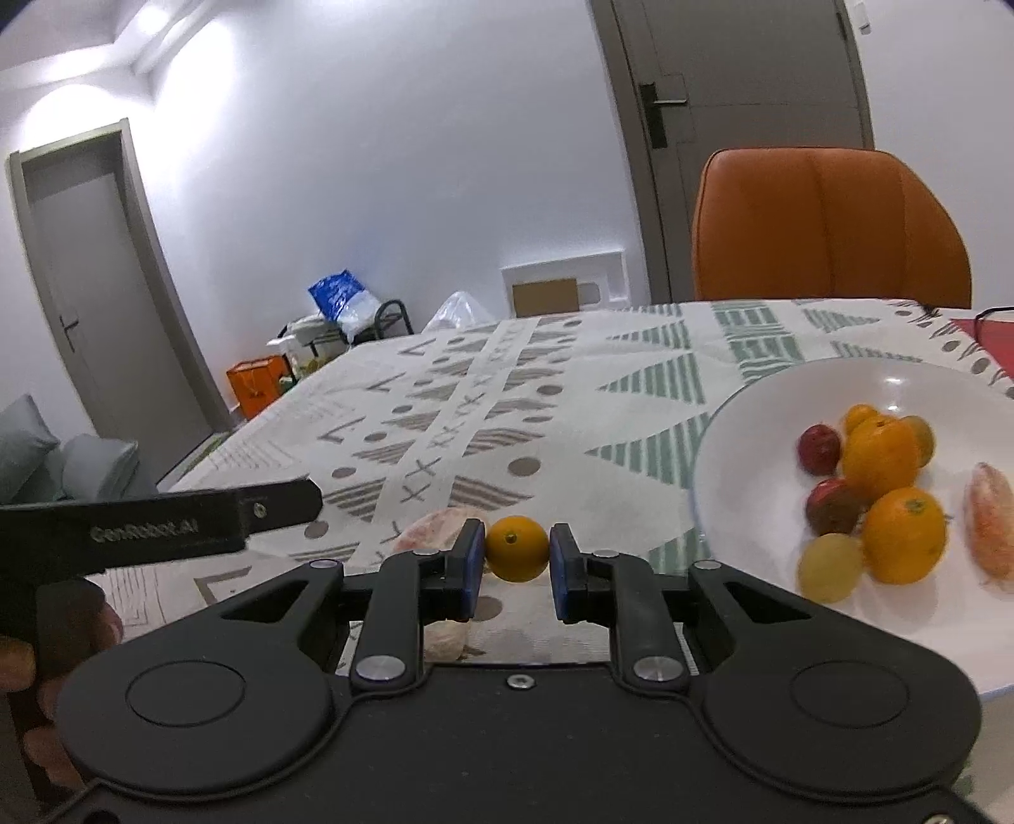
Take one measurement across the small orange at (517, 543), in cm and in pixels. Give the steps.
True span ≈ 1.9 cm
Opposite edges: (517, 515), (517, 583)
Span in the image = 583 - 515 = 68 px
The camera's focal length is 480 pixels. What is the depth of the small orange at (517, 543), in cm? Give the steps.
Depth = focal length × true span / span in the image = 480 × 1.9 / 68 = 13.4 cm
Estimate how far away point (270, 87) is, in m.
1.496
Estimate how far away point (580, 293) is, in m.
1.660
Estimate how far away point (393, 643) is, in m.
0.062
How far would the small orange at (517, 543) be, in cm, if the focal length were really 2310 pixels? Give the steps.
Depth = focal length × true span / span in the image = 2310 × 1.9 / 68 = 64.5 cm
